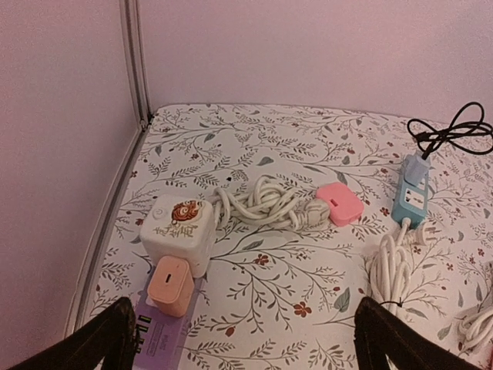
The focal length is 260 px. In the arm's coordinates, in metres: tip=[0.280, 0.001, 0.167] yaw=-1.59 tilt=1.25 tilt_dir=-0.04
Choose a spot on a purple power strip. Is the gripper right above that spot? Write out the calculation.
Purple power strip: pixel (158, 339)
Going straight down, the gripper lands at: (233, 365)
Offset right in the picture ≈ -0.068 m
Offset up in the picture ≈ 0.015 m
Picture right, in the arm's axes = (cos(yaw), sin(yaw)) = (cos(-1.59), sin(-1.59)) = (-0.019, -1.000)
Picture up, in the arm's axes = (-sin(yaw), cos(yaw)) = (1.000, -0.019)
Move = offset right · picture right + offset up · picture up = -0.068 · (-0.019, -1.000) + 0.015 · (1.000, -0.019) = (0.016, 0.068) m
Goal = tip + move = (0.280, 0.001) + (0.016, 0.068) = (0.296, 0.069) m
Distance to move = √(0.016² + 0.068²) = 0.070 m
Lined up (within 0.02 m)? 0.070 ≥ 0.02, so no
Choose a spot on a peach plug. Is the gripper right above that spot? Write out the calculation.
Peach plug: pixel (171, 285)
Going straight down, the gripper lands at: (233, 365)
Offset right in the picture ≈ -0.053 m
Offset up in the picture ≈ 0.054 m
Picture right, in the arm's axes = (cos(yaw), sin(yaw)) = (cos(-1.59), sin(-1.59)) = (-0.019, -1.000)
Picture up, in the arm's axes = (-sin(yaw), cos(yaw)) = (1.000, -0.019)
Move = offset right · picture right + offset up · picture up = -0.053 · (-0.019, -1.000) + 0.054 · (1.000, -0.019) = (0.055, 0.052) m
Goal = tip + move = (0.280, 0.001) + (0.055, 0.052) = (0.335, 0.053) m
Distance to move = √(0.055² + 0.052²) = 0.076 m
Lined up (within 0.02 m)? 0.076 ≥ 0.02, so no
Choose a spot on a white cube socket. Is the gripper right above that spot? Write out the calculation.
White cube socket: pixel (179, 230)
Going straight down, the gripper lands at: (233, 365)
Offset right in the picture ≈ -0.051 m
Offset up in the picture ≈ 0.097 m
Picture right, in the arm's axes = (cos(yaw), sin(yaw)) = (cos(-1.59), sin(-1.59)) = (-0.019, -1.000)
Picture up, in the arm's axes = (-sin(yaw), cos(yaw)) = (1.000, -0.019)
Move = offset right · picture right + offset up · picture up = -0.051 · (-0.019, -1.000) + 0.097 · (1.000, -0.019) = (0.098, 0.049) m
Goal = tip + move = (0.280, 0.001) + (0.098, 0.049) = (0.378, 0.050) m
Distance to move = √(0.098² + 0.049²) = 0.110 m
Lined up (within 0.02 m)? 0.110 ≥ 0.02, so no
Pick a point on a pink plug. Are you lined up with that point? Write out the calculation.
Pink plug: pixel (340, 203)
Going straight down, the gripper lands at: (233, 365)
Offset right in the picture ≈ 0.142 m
Offset up in the picture ≈ 0.202 m
Picture right, in the arm's axes = (cos(yaw), sin(yaw)) = (cos(-1.59), sin(-1.59)) = (-0.019, -1.000)
Picture up, in the arm's axes = (-sin(yaw), cos(yaw)) = (1.000, -0.019)
Move = offset right · picture right + offset up · picture up = 0.142 · (-0.019, -1.000) + 0.202 · (1.000, -0.019) = (0.199, -0.146) m
Goal = tip + move = (0.280, 0.001) + (0.199, -0.146) = (0.479, -0.145) m
Distance to move = √(0.199² + (-0.146)²) = 0.247 m
Lined up (within 0.02 m)? 0.247 ≥ 0.02, so no
